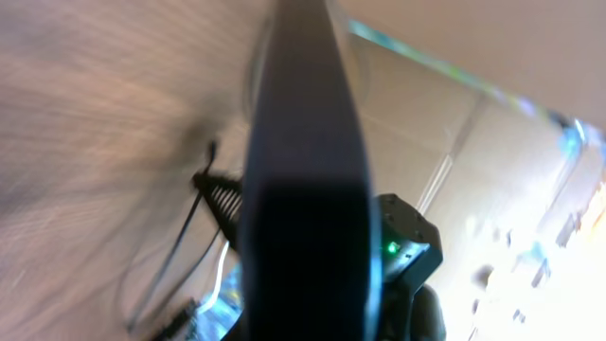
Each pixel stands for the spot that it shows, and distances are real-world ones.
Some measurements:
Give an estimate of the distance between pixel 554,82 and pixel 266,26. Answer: Best guess: 714 mm.
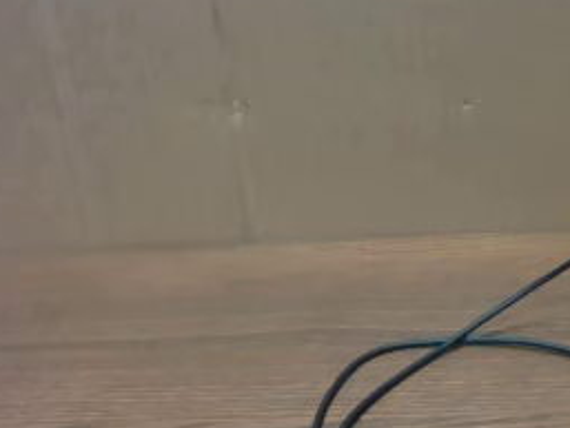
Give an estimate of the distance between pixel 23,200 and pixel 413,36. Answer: Best guess: 376 mm.
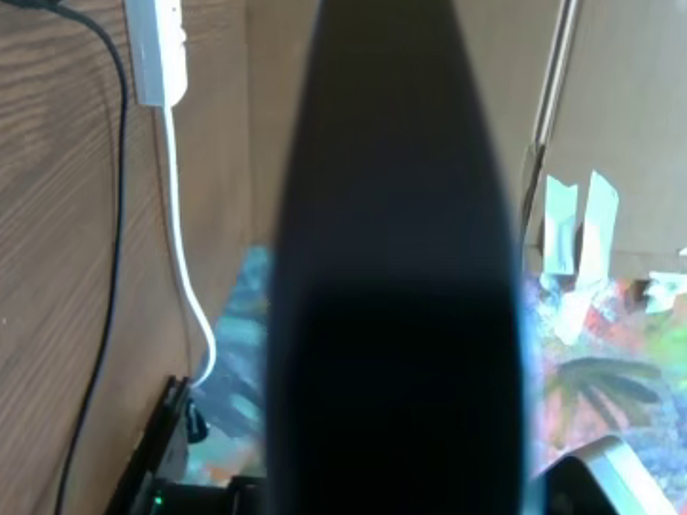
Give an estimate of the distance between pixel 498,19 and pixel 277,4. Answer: Best guess: 308 mm.
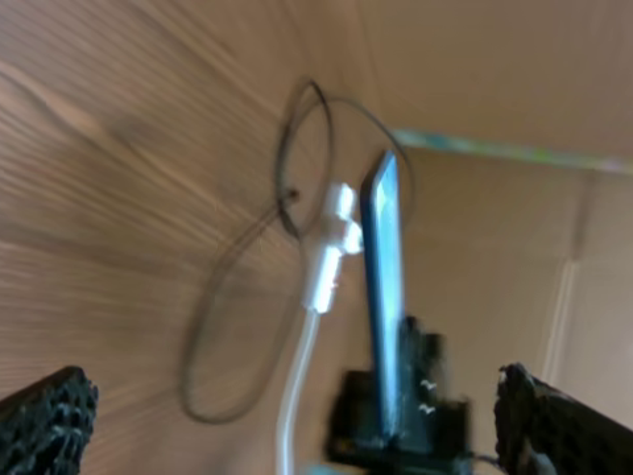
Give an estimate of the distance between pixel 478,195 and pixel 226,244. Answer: Best guess: 800 mm.
